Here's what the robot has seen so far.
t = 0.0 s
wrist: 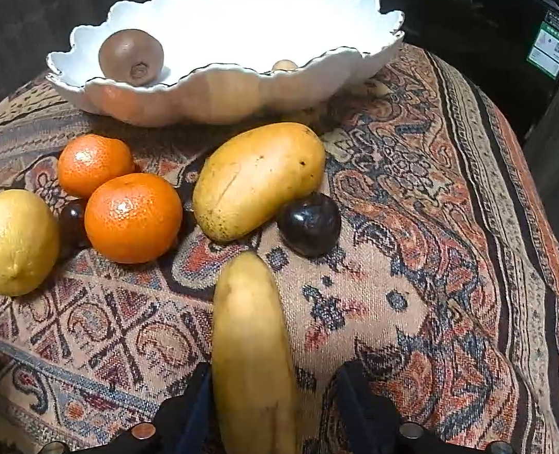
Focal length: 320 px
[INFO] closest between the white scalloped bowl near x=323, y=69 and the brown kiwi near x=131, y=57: The white scalloped bowl
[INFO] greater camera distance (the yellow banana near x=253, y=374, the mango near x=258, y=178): The mango
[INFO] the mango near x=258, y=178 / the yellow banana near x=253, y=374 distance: 8 cm
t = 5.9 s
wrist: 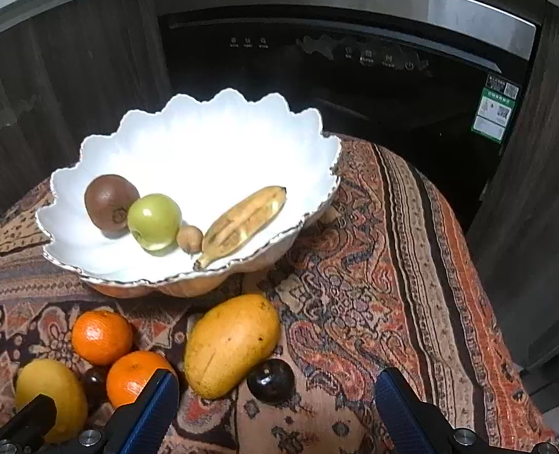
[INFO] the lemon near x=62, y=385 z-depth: 15 cm
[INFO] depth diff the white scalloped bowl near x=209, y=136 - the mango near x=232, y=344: 19 cm
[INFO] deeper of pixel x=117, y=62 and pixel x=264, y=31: Pixel x=117, y=62
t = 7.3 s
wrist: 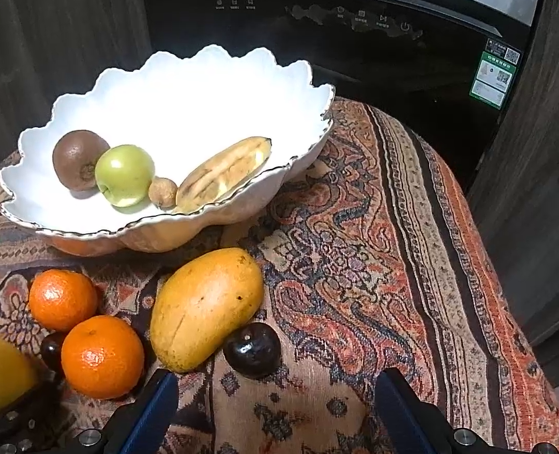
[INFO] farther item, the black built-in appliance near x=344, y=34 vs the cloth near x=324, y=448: The black built-in appliance
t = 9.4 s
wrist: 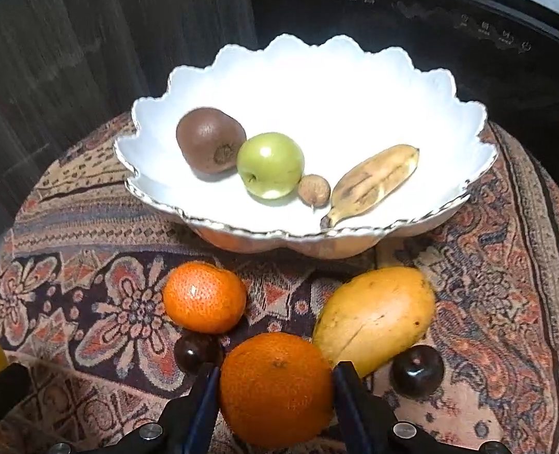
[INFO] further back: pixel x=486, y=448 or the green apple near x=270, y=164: The green apple near x=270, y=164
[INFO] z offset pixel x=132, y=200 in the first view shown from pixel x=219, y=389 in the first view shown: 3 cm
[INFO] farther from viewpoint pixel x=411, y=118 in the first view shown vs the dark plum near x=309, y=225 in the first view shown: Pixel x=411, y=118 in the first view shown
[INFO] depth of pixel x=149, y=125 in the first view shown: 18 cm
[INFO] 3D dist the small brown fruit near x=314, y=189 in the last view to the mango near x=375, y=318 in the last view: 10 cm
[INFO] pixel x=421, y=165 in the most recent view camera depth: 24 cm
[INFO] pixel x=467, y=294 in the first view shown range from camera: 14 cm
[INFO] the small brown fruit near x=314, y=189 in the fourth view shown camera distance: 22 cm
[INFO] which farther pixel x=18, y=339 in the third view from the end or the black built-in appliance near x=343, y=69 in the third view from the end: The black built-in appliance near x=343, y=69 in the third view from the end
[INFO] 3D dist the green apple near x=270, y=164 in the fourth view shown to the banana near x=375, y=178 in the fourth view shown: 7 cm
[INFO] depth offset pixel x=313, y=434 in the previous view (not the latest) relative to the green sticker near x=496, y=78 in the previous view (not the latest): -16 cm
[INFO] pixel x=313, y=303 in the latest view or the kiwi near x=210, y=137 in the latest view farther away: The kiwi near x=210, y=137 in the latest view
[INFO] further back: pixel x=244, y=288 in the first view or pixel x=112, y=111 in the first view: Pixel x=112, y=111 in the first view
